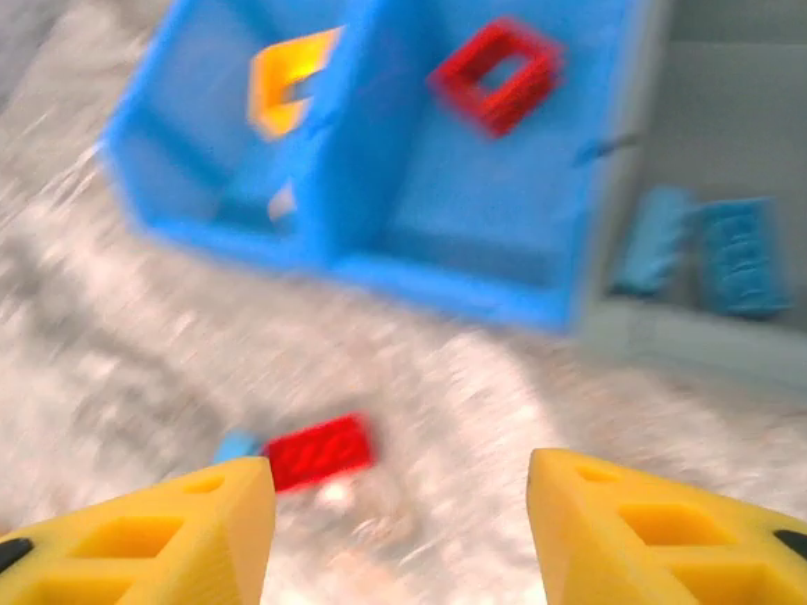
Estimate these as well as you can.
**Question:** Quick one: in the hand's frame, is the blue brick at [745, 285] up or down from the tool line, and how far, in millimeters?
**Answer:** 54 down

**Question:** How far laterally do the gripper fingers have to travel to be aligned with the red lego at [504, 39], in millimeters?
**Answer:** 79 to the right

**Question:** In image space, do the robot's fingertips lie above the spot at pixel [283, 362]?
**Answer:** No

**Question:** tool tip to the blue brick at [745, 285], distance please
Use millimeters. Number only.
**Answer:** 265

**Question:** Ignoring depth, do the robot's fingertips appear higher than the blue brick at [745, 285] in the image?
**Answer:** No

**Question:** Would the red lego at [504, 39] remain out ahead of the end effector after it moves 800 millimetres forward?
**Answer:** No

